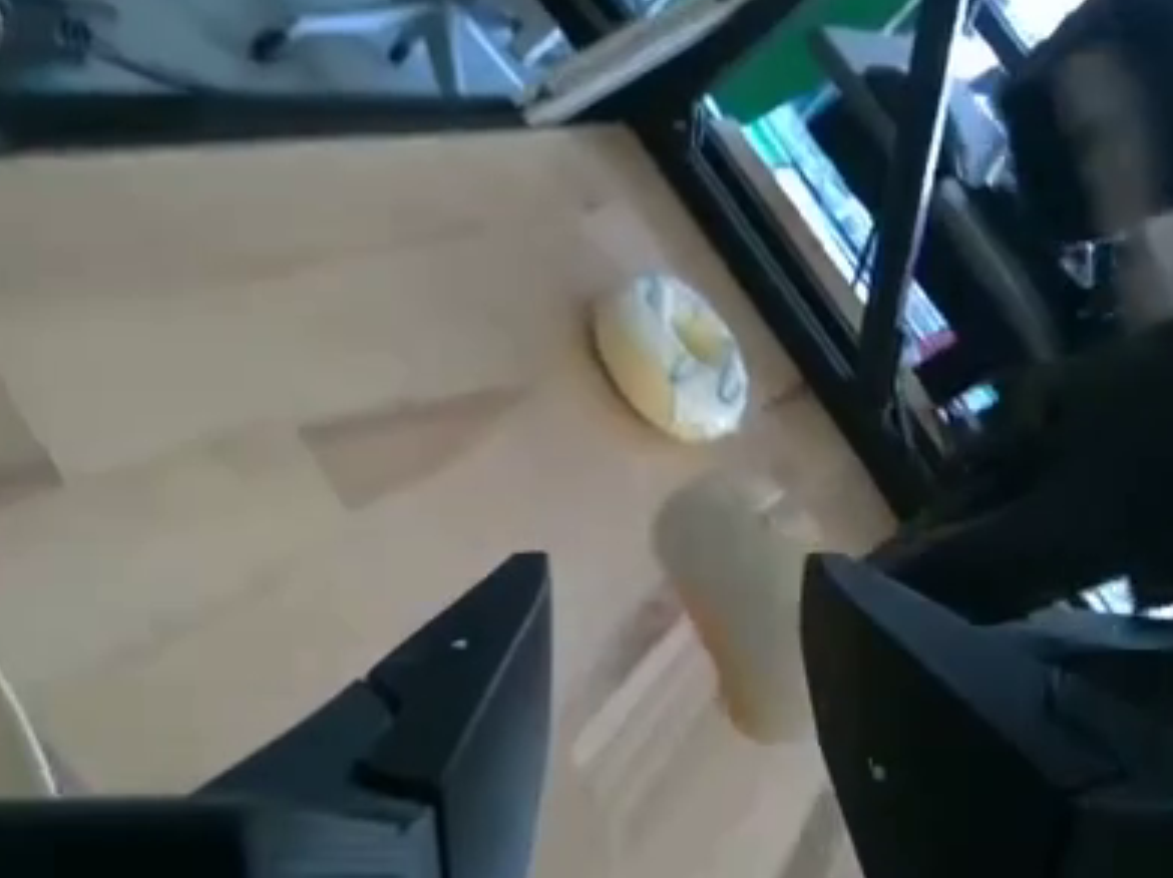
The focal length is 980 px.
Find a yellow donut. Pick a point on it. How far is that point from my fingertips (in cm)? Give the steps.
Where the fingertips would meet: pixel (699, 591), depth ≈ 10.9 cm
Yellow donut: pixel (666, 347), depth ≈ 41.0 cm
Forward = object depth - fingertip depth = 41.0 - 10.9 = 30.1 cm
Right of the fingertips ≈ 1.5 cm
Down from the fingertips ≈ -5.1 cm
Distance = √(forward² + right² + down²) = √(30.1² + 1.5² + (-5.1)²) = 30.6 cm
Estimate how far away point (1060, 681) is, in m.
0.073
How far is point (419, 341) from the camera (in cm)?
34.4
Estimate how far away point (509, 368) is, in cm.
37.2
